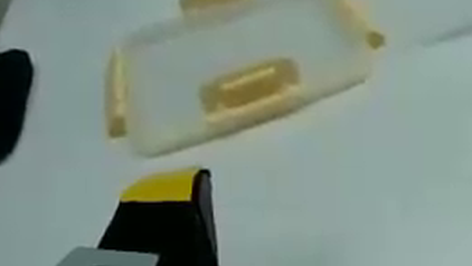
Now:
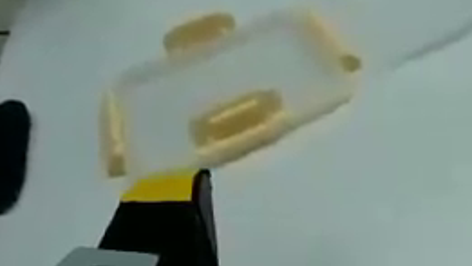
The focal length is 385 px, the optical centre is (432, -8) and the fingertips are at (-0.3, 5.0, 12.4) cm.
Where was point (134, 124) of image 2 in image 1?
[140, 85]
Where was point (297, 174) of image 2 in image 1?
[310, 150]
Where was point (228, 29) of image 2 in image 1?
out of view
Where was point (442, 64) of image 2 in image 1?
[467, 50]
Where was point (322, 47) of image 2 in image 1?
[348, 21]
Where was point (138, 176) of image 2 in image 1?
[140, 155]
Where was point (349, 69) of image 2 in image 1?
[373, 45]
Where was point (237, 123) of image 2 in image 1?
[251, 92]
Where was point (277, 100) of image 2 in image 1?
[295, 71]
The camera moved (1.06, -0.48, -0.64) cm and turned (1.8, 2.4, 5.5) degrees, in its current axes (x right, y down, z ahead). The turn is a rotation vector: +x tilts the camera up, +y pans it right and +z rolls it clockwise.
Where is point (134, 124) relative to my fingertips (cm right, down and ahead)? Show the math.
Same point in image 1: (140, 85)
Lens distortion: too large to triangulate
Estimated depth ≈ 19.8 cm
Right of the camera ≈ -21.1 cm
Down from the camera ≈ 9.2 cm
Offset = (right, down, depth) - fingertips = (-21.1, 9.2, 19.8) - (-0.3, 5.0, 12.4) = (-20.8, 4.2, 7.4) cm
Between the fingers? no
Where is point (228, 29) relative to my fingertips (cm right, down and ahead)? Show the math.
Same point in image 1: out of view, so can't triangulate
Estimated depth ≈ 27.0 cm
Right of the camera ≈ -16.0 cm
Down from the camera ≈ 2.9 cm
Offset = (right, down, depth) - fingertips = (-16.0, 2.9, 27.0) - (-0.3, 5.0, 12.4) = (-15.7, -2.1, 14.6) cm
Between the fingers? no
